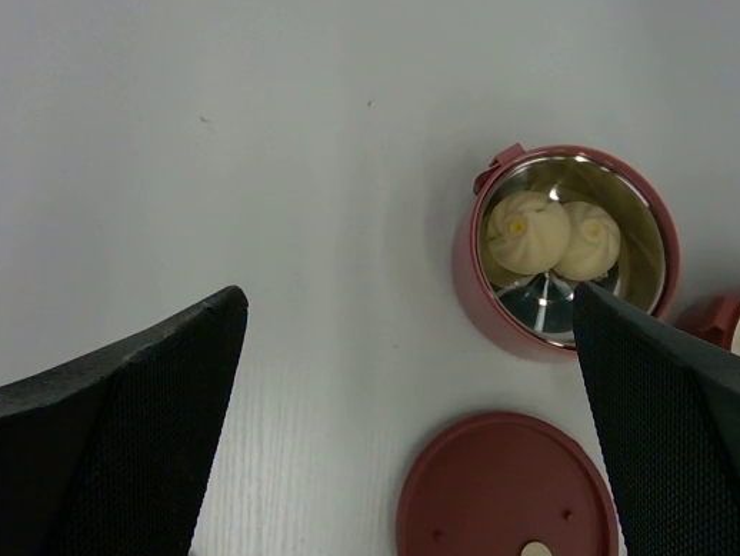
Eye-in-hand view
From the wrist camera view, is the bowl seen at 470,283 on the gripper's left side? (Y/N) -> N
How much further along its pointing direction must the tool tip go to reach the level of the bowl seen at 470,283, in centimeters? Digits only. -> 13
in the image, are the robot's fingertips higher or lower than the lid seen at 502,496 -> higher
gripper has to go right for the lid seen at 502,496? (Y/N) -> Y
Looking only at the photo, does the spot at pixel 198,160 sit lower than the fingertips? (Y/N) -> N
